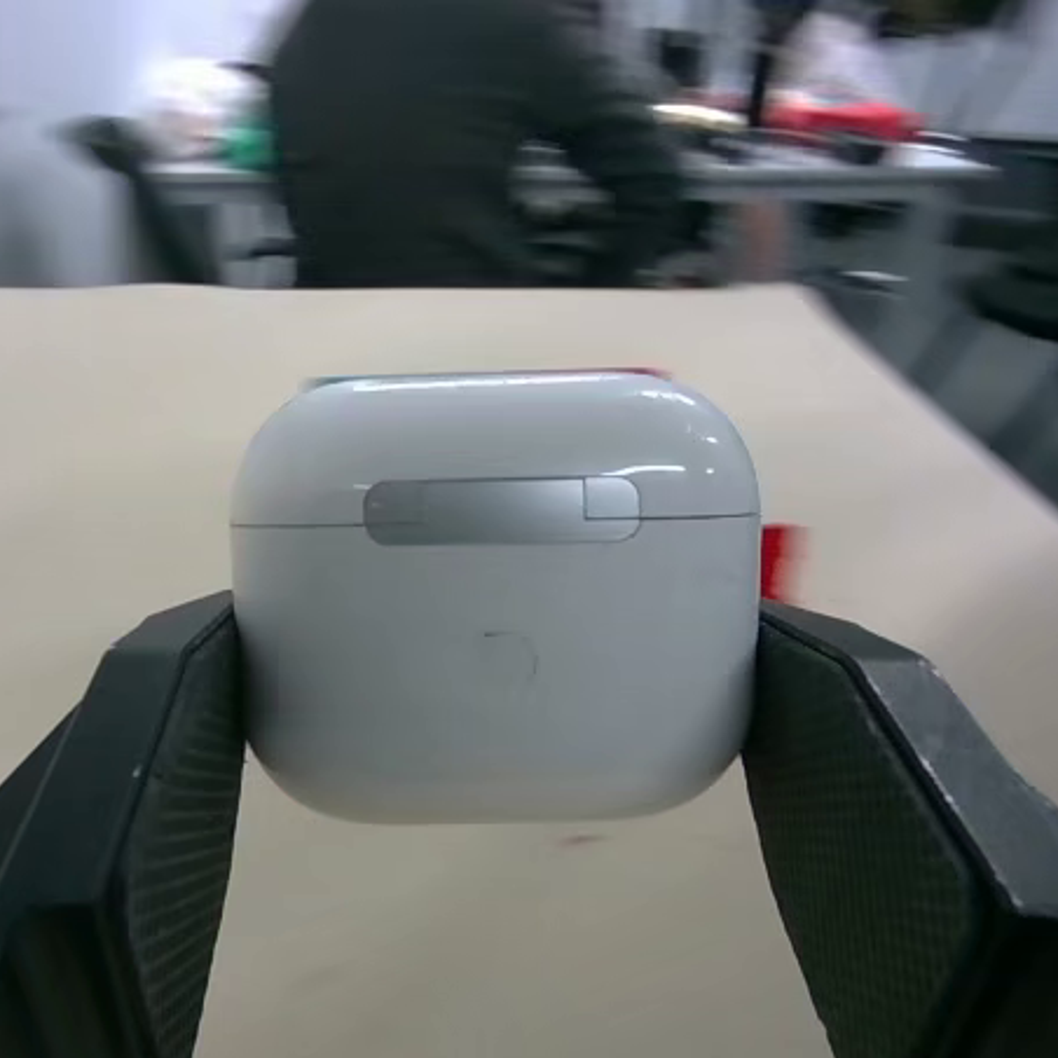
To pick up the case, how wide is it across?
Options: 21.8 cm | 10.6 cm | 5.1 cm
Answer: 5.1 cm
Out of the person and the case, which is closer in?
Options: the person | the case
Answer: the case
